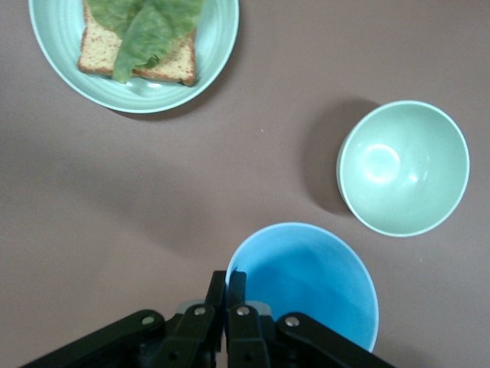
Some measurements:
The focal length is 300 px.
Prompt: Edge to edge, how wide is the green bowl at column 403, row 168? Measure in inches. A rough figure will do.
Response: 5 inches.

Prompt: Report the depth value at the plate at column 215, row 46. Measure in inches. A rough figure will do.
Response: 12 inches.

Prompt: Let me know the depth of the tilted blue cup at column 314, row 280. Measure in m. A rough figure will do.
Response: 0.18 meters.

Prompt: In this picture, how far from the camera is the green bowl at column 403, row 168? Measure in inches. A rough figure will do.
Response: 13 inches.

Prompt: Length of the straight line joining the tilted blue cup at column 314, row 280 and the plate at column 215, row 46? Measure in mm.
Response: 255 millimeters.

